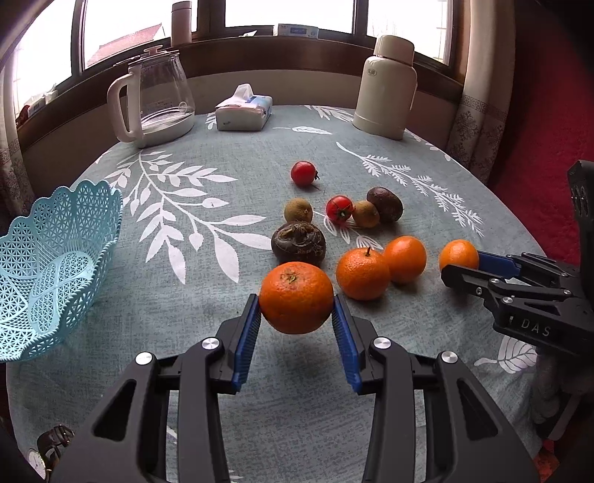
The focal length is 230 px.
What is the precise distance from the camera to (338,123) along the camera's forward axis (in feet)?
1.509

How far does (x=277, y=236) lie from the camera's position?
17.8cm

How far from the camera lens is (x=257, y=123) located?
379mm

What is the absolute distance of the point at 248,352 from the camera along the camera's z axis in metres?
0.084

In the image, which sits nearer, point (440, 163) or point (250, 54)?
point (440, 163)

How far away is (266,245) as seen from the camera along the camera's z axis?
0.641 feet

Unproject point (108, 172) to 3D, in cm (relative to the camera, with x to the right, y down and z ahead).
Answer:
(-30.8, -11.8, 26.9)

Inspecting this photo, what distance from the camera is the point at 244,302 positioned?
0.496 feet

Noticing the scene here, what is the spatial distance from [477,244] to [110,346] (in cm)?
37.9

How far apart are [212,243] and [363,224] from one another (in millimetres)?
141

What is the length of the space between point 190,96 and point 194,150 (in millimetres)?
183

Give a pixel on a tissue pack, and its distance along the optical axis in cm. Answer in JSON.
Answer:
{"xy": [243, 112], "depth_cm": 36.3}

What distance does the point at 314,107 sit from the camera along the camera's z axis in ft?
1.698

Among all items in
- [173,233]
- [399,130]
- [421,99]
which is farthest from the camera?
[421,99]

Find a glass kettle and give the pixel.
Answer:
[156, 97]

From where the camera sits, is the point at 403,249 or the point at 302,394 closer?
the point at 302,394

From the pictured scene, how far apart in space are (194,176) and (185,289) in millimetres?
168

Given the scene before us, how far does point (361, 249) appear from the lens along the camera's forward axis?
0.520 ft

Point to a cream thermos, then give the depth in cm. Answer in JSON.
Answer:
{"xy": [386, 89], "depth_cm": 36.4}

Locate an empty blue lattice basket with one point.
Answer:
(85, 208)

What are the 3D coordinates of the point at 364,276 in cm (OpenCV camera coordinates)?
(4.5, 2.2, 14.5)
